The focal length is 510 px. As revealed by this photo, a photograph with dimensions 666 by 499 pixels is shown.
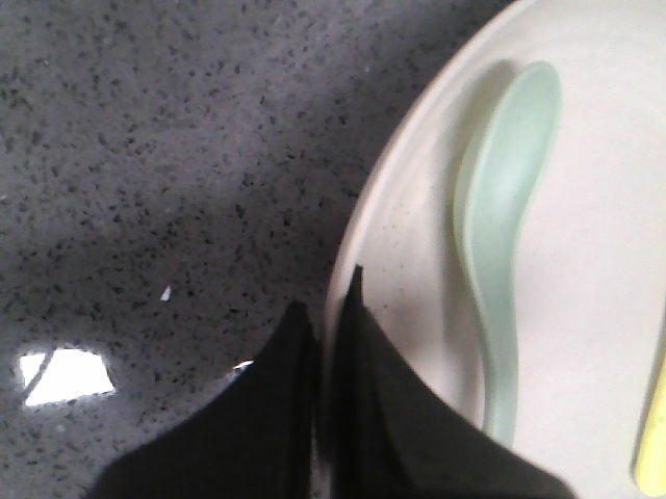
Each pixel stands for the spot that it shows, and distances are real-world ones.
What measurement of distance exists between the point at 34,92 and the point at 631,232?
0.682 feet

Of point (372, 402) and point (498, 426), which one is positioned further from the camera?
point (498, 426)

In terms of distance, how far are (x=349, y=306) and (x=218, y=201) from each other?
70 millimetres

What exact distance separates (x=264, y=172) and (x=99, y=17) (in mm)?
67

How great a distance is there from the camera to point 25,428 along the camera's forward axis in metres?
0.15

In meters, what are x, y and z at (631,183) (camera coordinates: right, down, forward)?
(0.109, -0.016, 0.189)

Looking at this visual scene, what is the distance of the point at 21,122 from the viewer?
5.93 inches

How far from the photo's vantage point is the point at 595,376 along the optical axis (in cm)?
19.3

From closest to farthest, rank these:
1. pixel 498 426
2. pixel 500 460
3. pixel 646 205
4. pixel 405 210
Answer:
pixel 500 460, pixel 405 210, pixel 498 426, pixel 646 205

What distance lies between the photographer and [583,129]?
178 millimetres

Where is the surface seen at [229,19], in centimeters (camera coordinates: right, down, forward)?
(-3.4, -6.7, 16.6)

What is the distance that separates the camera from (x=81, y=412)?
157 mm

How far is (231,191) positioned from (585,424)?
15.7 centimetres

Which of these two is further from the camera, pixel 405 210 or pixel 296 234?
pixel 296 234

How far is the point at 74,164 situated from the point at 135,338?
0.185ft

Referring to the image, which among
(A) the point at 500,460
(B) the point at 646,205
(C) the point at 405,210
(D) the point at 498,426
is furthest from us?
(B) the point at 646,205

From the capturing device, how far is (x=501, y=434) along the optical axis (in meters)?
0.17

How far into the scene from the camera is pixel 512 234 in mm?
166

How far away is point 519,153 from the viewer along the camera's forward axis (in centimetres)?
16.1

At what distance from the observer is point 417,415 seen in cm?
7.5

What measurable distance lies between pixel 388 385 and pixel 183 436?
33mm

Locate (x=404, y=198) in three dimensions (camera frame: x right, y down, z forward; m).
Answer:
(0.021, -0.008, 0.149)
